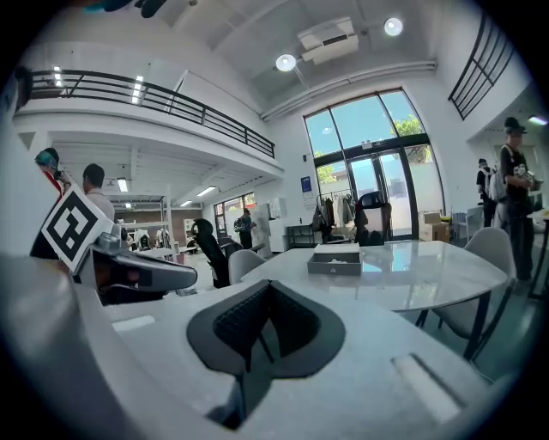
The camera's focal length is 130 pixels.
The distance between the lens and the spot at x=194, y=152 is 2.00 metres.
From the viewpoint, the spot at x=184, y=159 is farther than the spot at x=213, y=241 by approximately 1.42 metres.
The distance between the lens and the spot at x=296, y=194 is 3.92 metres.
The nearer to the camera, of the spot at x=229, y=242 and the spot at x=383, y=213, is the spot at x=383, y=213.
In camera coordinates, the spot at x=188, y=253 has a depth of 5.03 metres.
